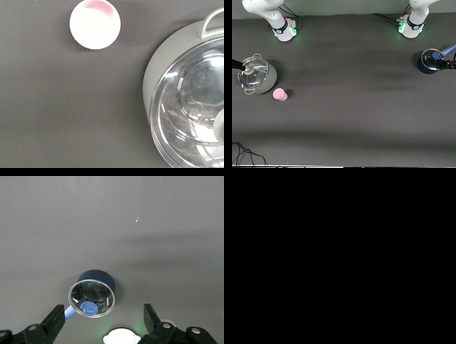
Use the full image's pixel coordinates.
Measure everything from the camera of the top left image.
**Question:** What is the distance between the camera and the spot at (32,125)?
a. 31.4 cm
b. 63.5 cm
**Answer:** b

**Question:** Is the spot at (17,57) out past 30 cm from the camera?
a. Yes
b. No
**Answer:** a

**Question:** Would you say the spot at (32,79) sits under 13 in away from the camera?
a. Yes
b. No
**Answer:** b

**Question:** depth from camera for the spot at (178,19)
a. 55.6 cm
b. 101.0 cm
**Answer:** a

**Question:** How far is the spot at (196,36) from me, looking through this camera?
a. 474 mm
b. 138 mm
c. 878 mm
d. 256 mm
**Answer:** a

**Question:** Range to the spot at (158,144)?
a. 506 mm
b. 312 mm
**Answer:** a

